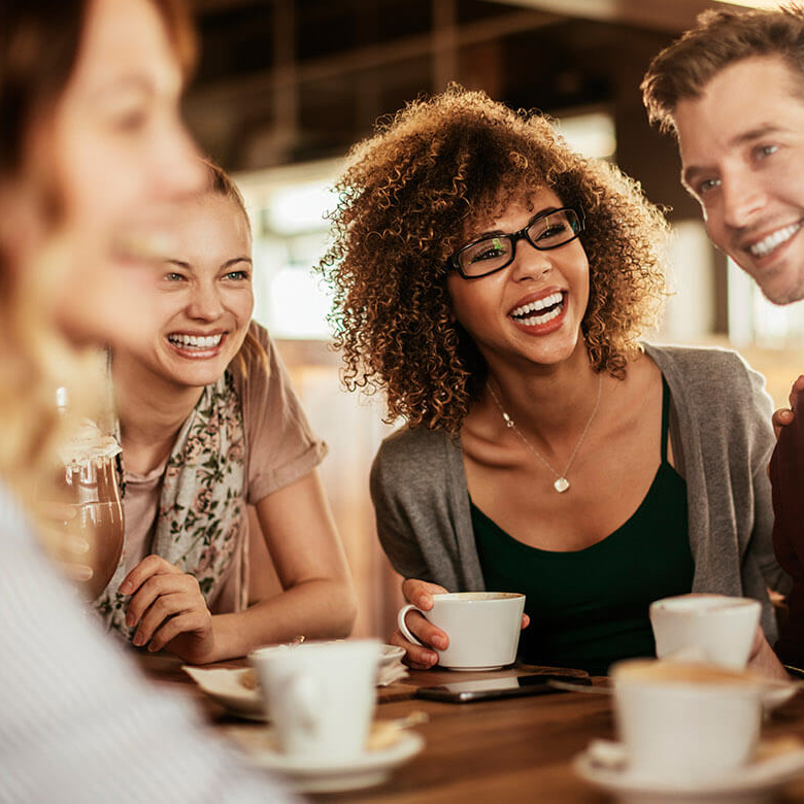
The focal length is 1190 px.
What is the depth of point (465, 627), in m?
1.410
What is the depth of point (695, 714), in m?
0.798
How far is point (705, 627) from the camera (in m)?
1.063
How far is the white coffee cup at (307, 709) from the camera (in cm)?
88.6
